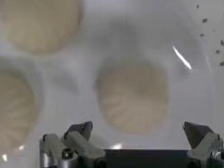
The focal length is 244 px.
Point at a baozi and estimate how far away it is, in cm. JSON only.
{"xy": [132, 97], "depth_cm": 28.9}
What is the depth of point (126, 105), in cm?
28.6
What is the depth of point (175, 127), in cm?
30.1
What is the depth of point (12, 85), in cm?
25.4
